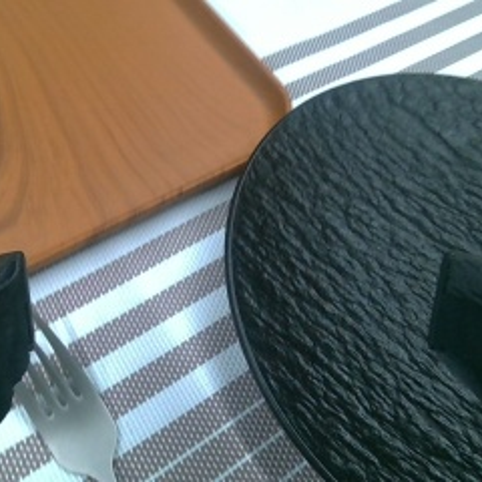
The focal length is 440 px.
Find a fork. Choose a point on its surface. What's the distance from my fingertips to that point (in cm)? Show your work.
Where the fingertips would meet: pixel (224, 266), depth ~ 11.2 cm
Fork: pixel (71, 422), depth ~ 15.6 cm
Ahead = object depth - fingertip depth = 15.6 - 11.2 = 4.4 cm
Right of the fingertips ~ -5.2 cm
Down from the fingertips ~ 5.9 cm
Distance = sqrt(ahead**2 + right**2 + down**2) = sqrt(4.4**2 + (-5.2)**2 + 5.9**2) = 9.0 cm
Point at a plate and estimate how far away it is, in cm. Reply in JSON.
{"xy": [388, 219], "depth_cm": 19.2}
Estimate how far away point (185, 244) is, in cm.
19.3
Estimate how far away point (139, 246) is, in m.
0.191
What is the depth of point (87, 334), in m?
0.173
